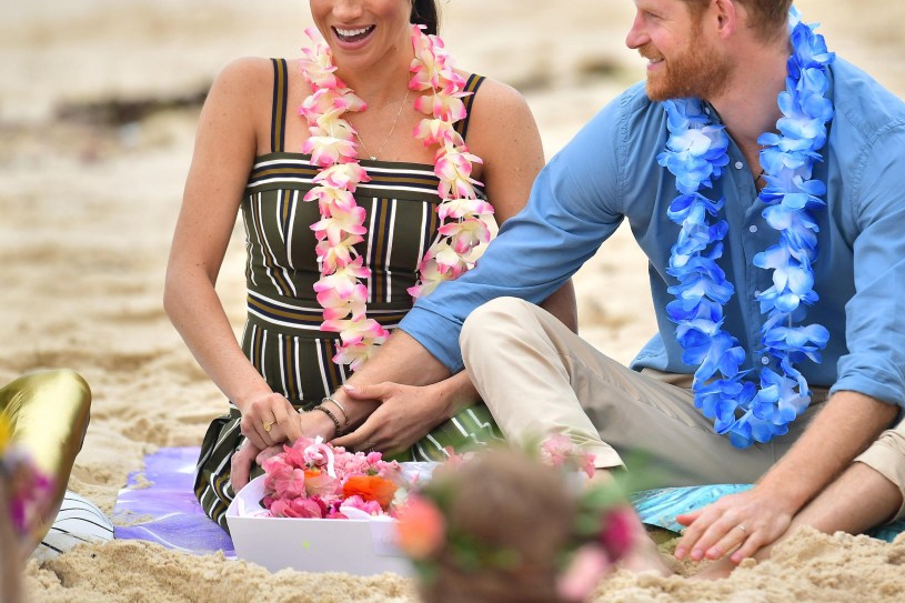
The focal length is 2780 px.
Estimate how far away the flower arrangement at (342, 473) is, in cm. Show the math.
Endpoints: (264, 480), (405, 481)
Real size ≈ 33.1 cm
Size in the image = √((405 − 264)² + (481 − 480)²) = 141 px
Distance = focal length × real size / size in the image = 2780 × 33.1 / 141 = 652.6 cm
